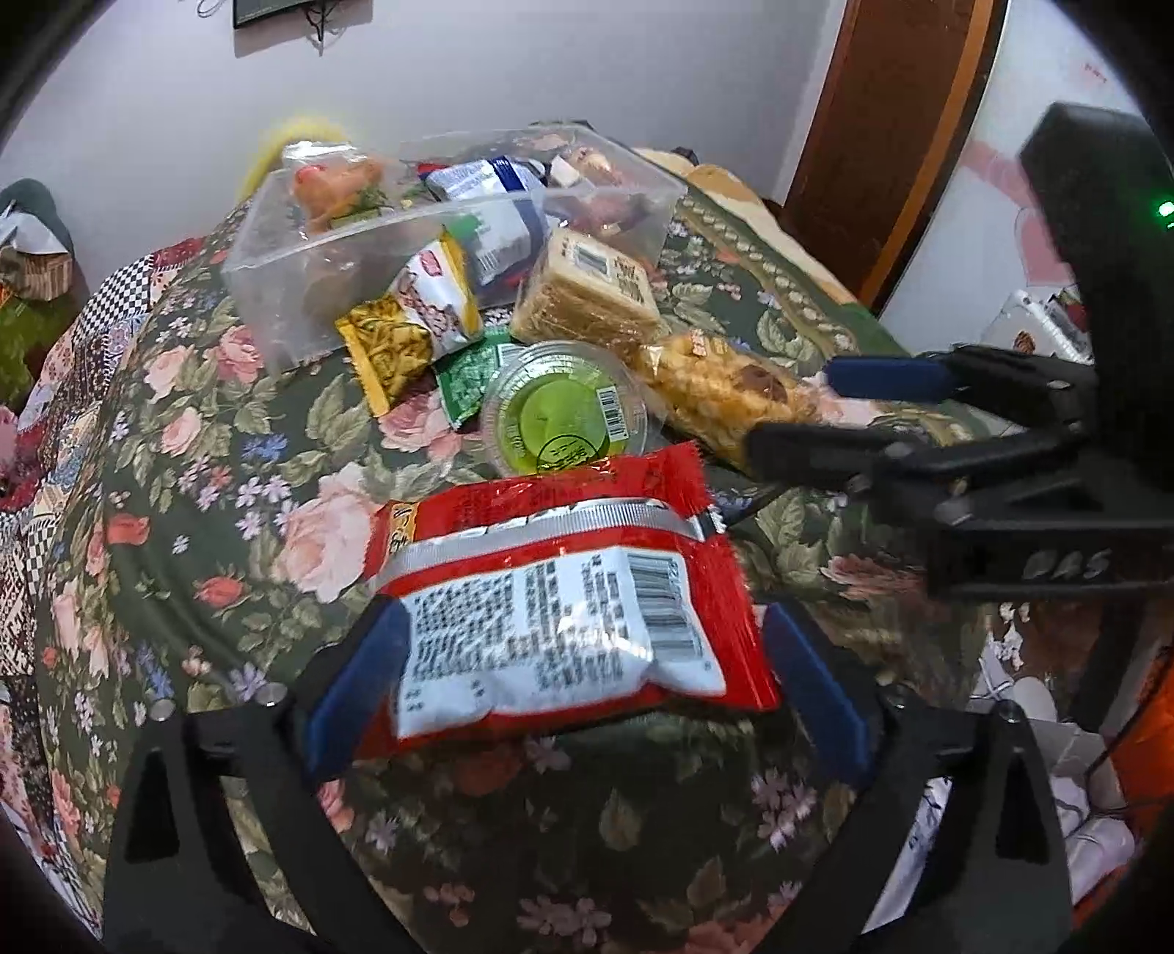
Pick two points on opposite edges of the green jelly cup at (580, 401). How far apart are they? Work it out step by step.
Actual span ~ 5.8 cm
Edge pixels: (480, 419), (639, 391)
Span in pixels = sqrt((639 - 480)**2 + (419 - 391)**2) = 161 px
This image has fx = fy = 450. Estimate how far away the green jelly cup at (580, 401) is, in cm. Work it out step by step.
Depth = focal length * actual span / span in pixels = 450 * 5.8 / 161 = 16.2 cm
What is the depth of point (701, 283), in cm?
28.0
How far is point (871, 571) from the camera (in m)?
0.161
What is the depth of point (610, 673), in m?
0.093
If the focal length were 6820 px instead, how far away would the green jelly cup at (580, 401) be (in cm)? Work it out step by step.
Depth = focal length * actual span / span in pixels = 6820 * 5.8 / 161 = 245.7 cm
